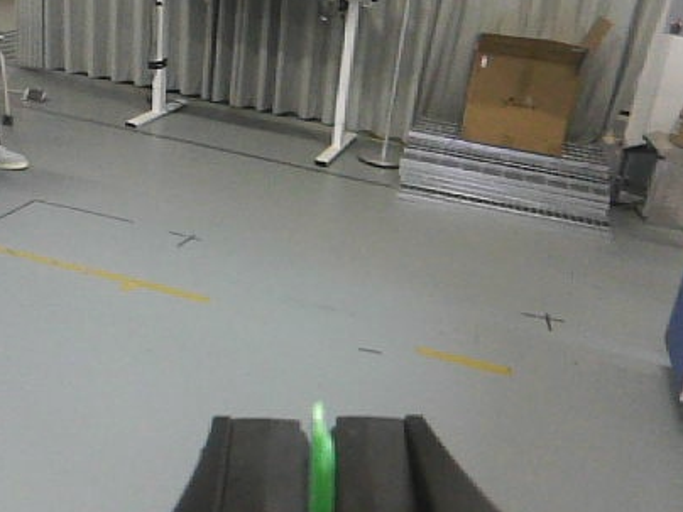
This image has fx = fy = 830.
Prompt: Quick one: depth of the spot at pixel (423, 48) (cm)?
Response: 448.4cm.

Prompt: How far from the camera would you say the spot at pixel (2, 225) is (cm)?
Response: 288.6cm.

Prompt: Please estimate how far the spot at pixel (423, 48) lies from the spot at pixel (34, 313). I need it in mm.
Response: 2807mm.

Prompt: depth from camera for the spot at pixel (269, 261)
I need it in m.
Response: 2.914m.

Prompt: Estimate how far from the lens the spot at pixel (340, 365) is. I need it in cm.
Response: 231.7cm.

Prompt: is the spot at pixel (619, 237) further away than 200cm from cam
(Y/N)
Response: Y.

